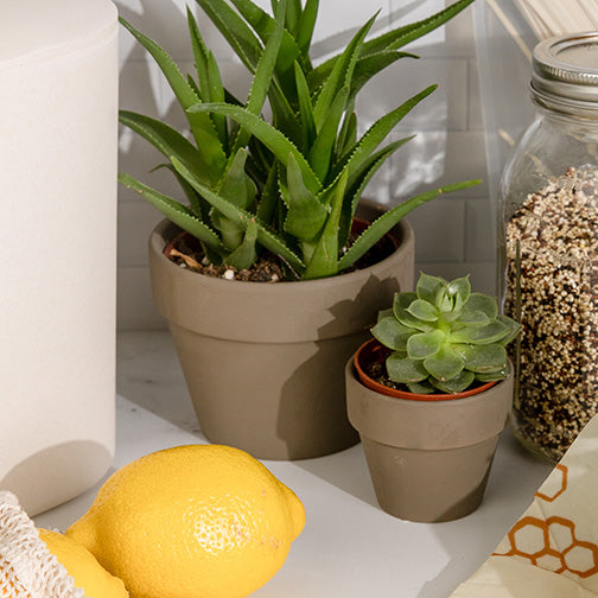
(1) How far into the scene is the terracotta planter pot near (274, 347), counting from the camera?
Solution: I'd estimate 87 centimeters.
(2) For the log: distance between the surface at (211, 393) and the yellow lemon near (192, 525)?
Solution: Close to 12 centimeters.
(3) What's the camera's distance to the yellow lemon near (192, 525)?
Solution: The camera is 78 centimeters from the yellow lemon near (192, 525).
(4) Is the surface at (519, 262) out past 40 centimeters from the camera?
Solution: Yes.
